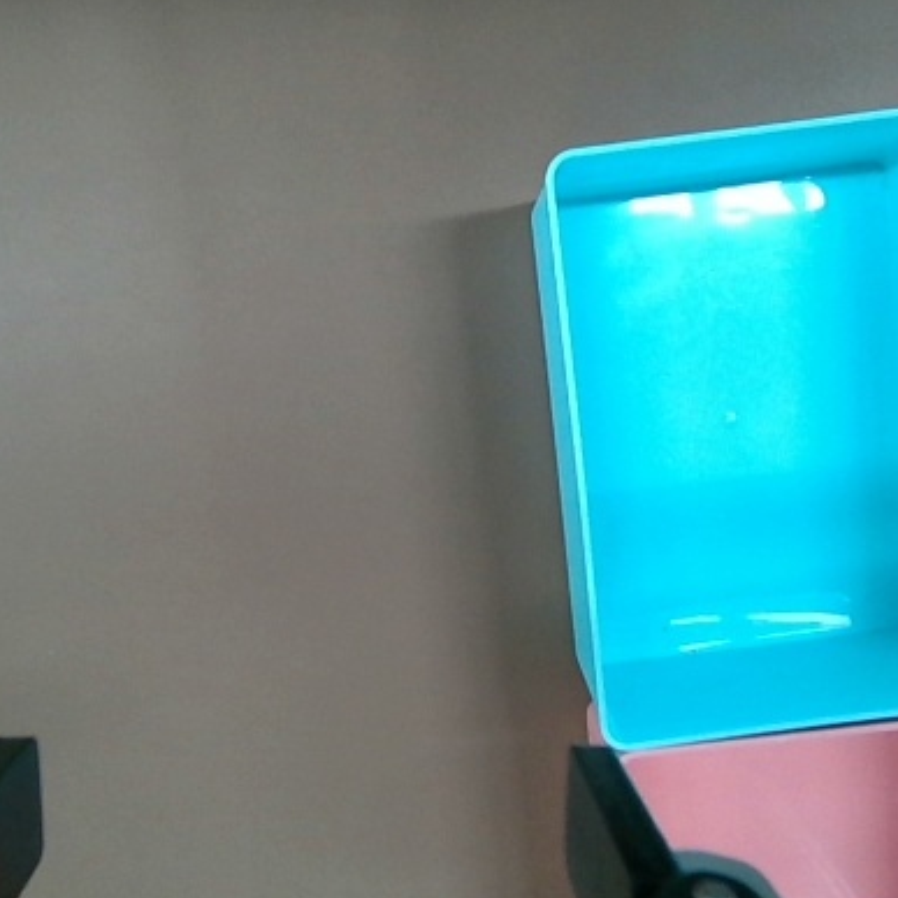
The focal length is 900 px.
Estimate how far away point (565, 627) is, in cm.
57.9
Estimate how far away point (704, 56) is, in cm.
54.7
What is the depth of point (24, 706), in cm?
58.3
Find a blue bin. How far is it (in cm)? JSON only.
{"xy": [785, 305], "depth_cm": 56.2}
